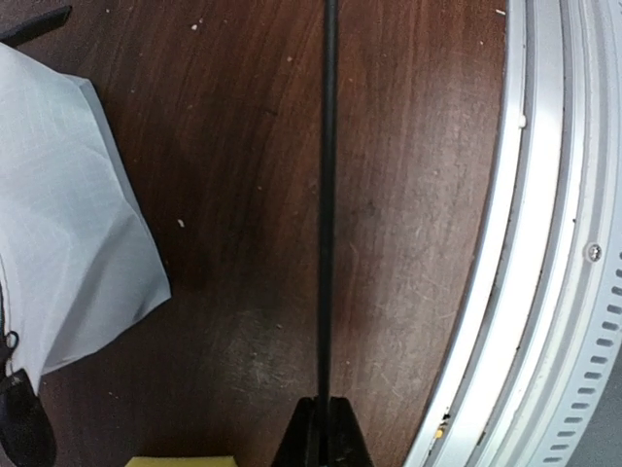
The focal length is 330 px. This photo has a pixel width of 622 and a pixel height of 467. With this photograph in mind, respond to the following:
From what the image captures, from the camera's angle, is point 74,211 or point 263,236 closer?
point 74,211

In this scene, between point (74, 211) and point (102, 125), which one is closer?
point (74, 211)

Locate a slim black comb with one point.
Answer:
(328, 195)

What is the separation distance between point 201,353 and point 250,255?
0.211ft

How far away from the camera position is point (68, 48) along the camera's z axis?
0.170m

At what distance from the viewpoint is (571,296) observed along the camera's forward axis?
149 millimetres

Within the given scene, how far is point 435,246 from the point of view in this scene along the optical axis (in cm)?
15.7

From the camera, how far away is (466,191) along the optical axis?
0.155 metres

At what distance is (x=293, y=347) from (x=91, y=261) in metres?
0.107

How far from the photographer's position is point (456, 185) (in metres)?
0.155

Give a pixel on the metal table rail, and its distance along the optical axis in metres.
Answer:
[544, 243], 0.151 metres

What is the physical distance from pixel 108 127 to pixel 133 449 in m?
0.217

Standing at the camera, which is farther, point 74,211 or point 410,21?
point 410,21

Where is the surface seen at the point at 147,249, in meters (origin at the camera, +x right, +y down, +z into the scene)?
(-0.084, 0.003, 0.145)

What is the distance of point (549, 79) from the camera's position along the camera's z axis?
0.477 ft

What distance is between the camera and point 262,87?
0.160 m

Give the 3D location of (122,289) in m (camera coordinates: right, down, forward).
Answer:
(-0.092, 0.021, 0.133)

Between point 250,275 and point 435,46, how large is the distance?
16.1 centimetres

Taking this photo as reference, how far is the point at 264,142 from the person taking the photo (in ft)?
0.530
